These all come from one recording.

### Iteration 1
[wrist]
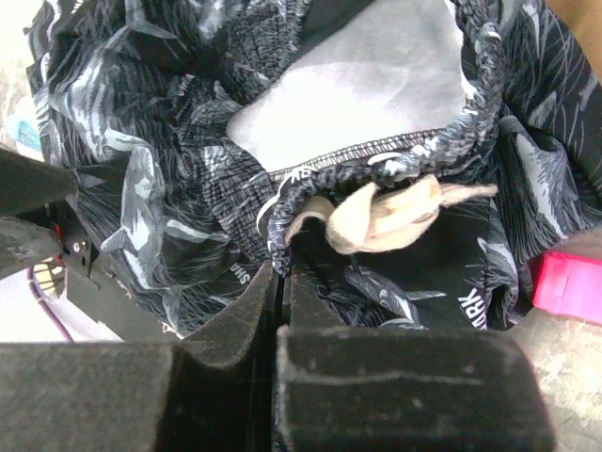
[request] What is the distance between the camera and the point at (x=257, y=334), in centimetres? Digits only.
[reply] 8.2
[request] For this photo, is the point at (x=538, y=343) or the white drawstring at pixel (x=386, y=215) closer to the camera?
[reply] white drawstring at pixel (x=386, y=215)

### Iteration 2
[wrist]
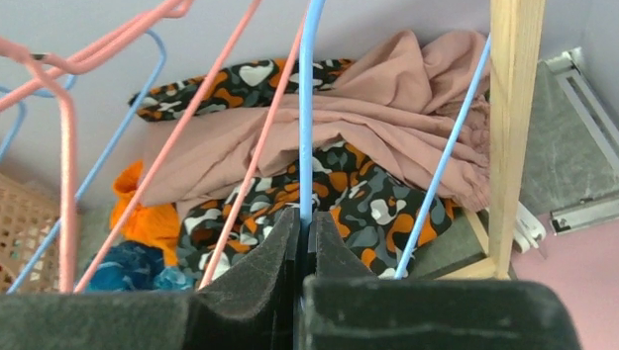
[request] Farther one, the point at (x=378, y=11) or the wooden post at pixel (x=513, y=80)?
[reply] point at (x=378, y=11)
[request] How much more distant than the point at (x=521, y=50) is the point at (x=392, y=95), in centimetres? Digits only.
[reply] 35.6
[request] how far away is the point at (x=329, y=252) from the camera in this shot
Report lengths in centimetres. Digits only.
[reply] 10.0

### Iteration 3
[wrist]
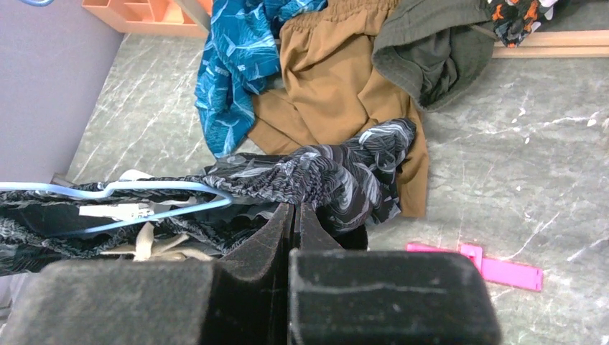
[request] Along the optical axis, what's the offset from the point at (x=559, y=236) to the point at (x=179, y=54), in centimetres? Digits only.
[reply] 27.4
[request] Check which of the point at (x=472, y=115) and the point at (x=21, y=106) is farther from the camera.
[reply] point at (x=21, y=106)
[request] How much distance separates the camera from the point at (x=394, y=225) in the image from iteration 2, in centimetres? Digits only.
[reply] 46.7

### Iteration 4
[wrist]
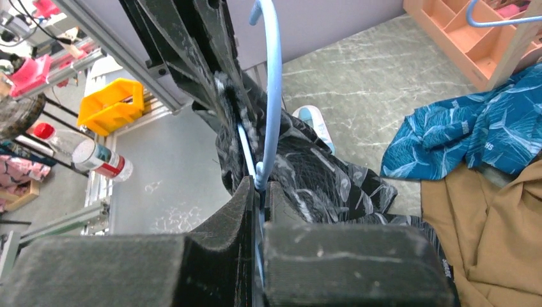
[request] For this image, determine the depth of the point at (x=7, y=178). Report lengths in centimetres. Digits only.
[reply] 193.2
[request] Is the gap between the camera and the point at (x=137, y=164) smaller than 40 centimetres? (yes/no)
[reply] No
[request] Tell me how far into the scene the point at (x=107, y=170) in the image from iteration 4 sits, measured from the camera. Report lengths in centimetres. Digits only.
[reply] 66.7
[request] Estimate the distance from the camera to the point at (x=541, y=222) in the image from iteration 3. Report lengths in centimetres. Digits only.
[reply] 39.1
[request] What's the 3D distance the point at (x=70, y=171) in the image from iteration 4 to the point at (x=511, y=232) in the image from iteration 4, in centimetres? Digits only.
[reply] 245.5
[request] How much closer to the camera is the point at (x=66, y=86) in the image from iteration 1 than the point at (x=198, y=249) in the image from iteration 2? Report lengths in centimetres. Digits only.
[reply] 31.3
